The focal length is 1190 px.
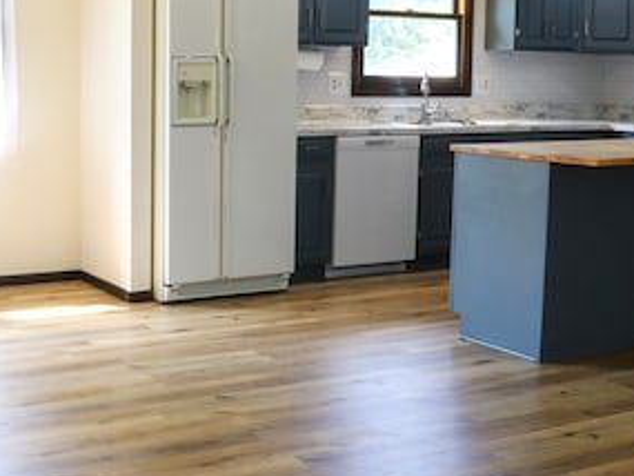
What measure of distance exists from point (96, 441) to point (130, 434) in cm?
13

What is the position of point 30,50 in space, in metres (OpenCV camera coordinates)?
(-1.57, -1.03, 6.40)

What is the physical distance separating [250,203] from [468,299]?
1398 mm

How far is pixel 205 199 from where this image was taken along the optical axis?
6.27 metres

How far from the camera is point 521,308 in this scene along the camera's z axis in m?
5.35

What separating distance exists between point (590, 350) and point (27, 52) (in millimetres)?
3289

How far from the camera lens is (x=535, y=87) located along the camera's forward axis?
8.50 m

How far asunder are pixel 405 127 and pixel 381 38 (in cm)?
83

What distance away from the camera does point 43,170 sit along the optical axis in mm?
6562

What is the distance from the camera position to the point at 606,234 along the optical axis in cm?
542

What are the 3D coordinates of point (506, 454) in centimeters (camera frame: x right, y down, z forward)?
(61, 71, 408)

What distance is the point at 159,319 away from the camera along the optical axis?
19.3 ft

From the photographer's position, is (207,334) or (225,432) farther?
(207,334)

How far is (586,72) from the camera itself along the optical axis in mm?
8756

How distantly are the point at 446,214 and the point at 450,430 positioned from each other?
3266 mm

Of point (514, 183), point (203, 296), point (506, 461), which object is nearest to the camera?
point (506, 461)

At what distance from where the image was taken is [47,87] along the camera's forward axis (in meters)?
6.50

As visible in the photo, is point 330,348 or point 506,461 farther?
point 330,348

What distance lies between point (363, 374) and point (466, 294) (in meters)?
0.84

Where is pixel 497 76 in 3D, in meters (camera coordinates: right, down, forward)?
(1.21, -1.10, 8.28)

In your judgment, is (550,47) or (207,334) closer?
(207,334)

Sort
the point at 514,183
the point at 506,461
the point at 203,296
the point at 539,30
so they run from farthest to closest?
1. the point at 539,30
2. the point at 203,296
3. the point at 514,183
4. the point at 506,461

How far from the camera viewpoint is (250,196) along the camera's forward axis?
21.0 ft
